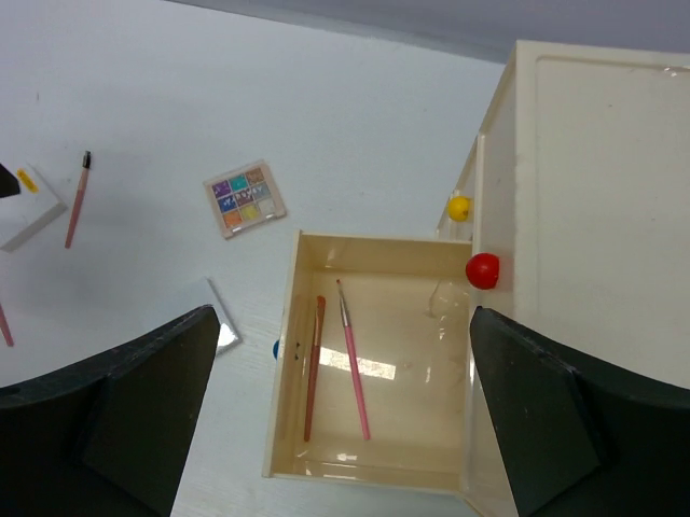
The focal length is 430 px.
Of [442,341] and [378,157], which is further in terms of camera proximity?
[378,157]

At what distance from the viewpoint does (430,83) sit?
504 millimetres

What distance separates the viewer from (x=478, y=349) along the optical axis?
0.14 m

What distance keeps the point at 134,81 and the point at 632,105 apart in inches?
20.81

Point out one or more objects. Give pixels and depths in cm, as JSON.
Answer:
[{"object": "pulled-out drawer", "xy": [283, 355], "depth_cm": 25.1}, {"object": "pink brush", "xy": [353, 361], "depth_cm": 31.9}, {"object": "yellow knob", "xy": [459, 207], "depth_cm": 31.2}, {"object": "red knob", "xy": [483, 269], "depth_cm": 21.4}, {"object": "beige drawer box", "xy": [588, 215], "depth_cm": 18.8}, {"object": "red brush", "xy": [313, 372], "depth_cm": 31.7}]

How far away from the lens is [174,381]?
0.374 feet

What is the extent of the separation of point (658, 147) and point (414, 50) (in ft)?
1.27

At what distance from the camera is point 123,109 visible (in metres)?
0.51

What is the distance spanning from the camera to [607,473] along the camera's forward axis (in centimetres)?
7.1

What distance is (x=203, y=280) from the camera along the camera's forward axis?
0.43 meters

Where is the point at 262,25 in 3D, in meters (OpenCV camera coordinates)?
(-0.102, -0.300, 0.545)

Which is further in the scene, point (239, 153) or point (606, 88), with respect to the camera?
point (239, 153)

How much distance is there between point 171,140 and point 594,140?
0.43 metres

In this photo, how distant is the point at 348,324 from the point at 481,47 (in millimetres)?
406

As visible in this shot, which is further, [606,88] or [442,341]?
[442,341]

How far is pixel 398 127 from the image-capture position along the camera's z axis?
1.589ft

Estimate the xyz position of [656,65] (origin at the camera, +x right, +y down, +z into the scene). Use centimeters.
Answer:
(15.9, -9.7, 21.2)

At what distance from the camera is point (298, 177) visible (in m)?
0.47
